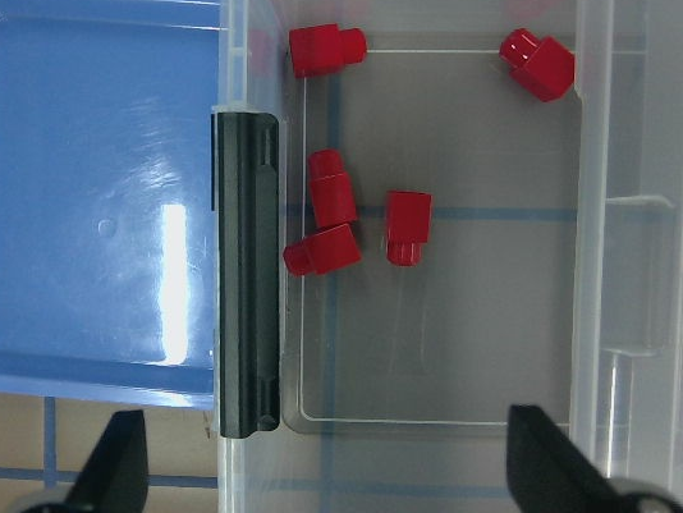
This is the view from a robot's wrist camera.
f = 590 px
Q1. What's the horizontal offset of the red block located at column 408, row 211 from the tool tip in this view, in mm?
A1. 85 millimeters right

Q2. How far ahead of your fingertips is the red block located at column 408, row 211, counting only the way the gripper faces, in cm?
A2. 29.6 centimeters

